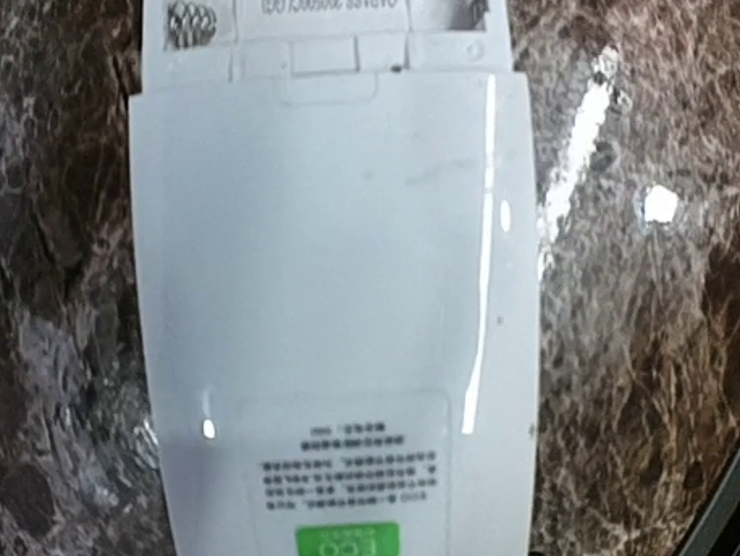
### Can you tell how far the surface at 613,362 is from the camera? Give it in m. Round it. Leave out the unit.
0.09

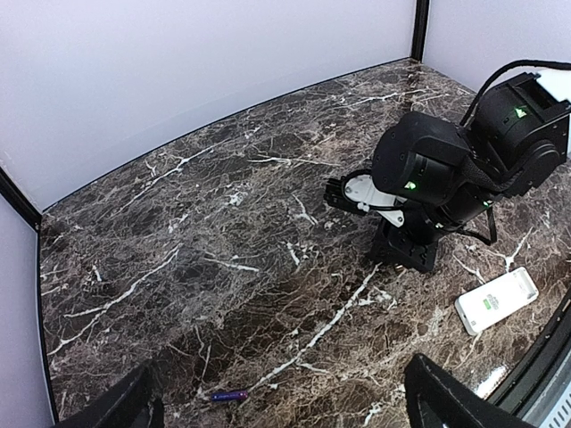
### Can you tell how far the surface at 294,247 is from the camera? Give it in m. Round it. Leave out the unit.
0.43

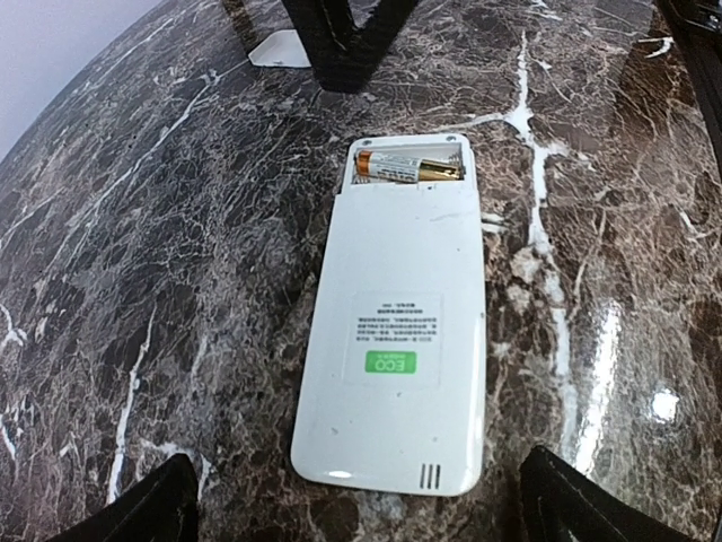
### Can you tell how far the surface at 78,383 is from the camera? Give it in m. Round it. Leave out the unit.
0.15

